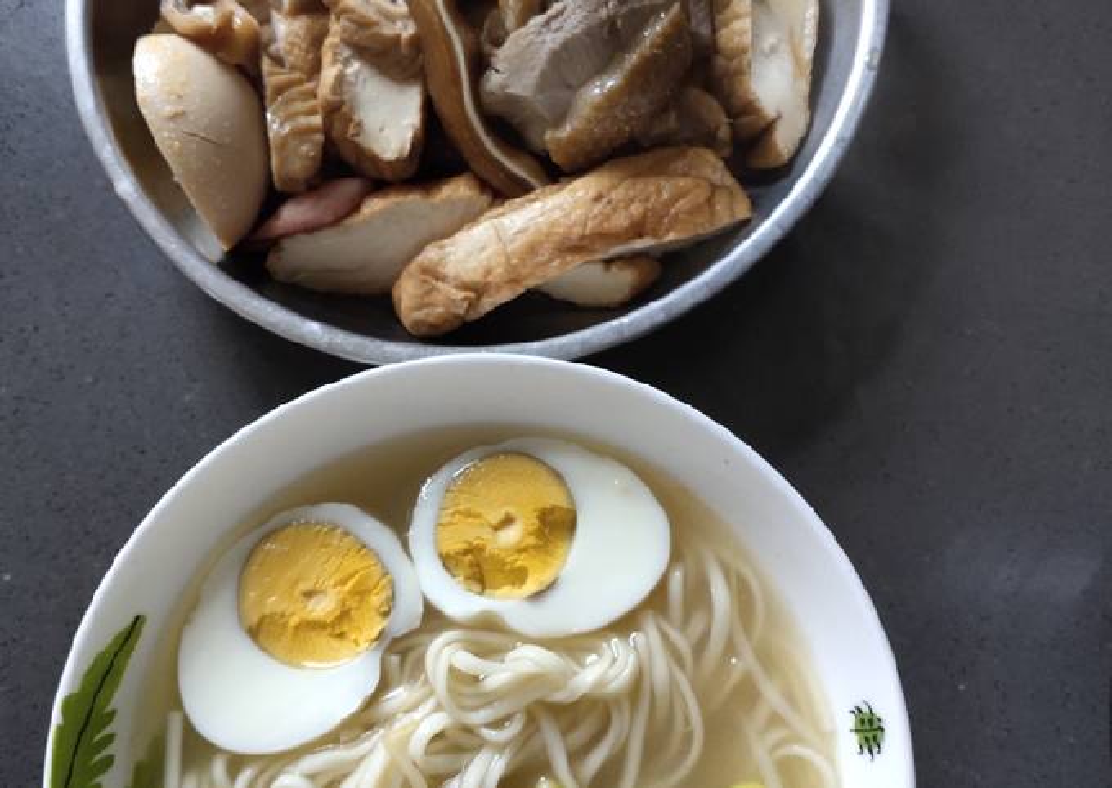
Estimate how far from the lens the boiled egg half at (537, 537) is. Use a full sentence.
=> In this image, the depth of the boiled egg half at (537, 537) is roughly 16.4 inches.
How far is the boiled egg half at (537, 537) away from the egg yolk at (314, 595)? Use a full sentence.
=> The distance from the boiled egg half at (537, 537) to the egg yolk at (314, 595) is 1.9 inches.
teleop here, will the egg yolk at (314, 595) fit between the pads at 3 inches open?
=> yes
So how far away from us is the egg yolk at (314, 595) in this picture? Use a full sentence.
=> The z-distance from the camera to the egg yolk at (314, 595) is 16.3 inches.
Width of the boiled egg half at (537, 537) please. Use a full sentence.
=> Side to side, the width of the boiled egg half at (537, 537) is about 1.7 inches.
